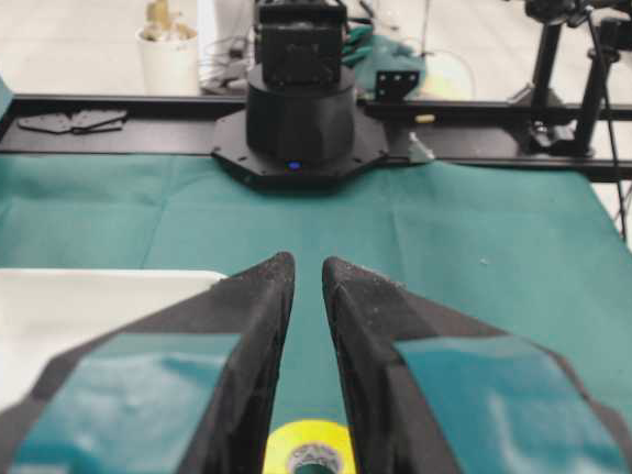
Query: Work out how far the yellow tape near 302,437 is from the arm bases near 297,114. Measure in mm.
Result: 393 millimetres
Query: The arm bases near 297,114: how much farther than the yellow tape near 302,437? Measure in mm.
Result: 292 millimetres
Query: what's the real distance the surface at 511,469 to the surface at 46,80
Measure in mm.
Result: 2991 millimetres
Query: From where the camera is, is the surface at 464,433 the more distant one compared to the surface at 625,410?
Result: no
Query: How far is the surface at 511,469 from where the picture was taken? Measure in mm.
Result: 76 millimetres
